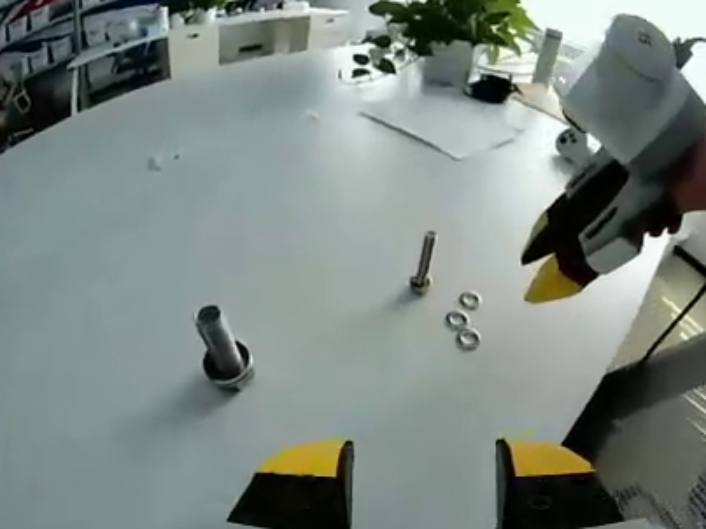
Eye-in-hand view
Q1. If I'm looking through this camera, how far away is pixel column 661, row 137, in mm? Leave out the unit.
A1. 130

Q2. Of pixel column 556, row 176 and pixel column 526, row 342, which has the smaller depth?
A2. pixel column 526, row 342

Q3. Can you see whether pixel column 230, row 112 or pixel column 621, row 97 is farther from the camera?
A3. pixel column 230, row 112

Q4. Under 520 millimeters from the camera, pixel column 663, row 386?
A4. yes

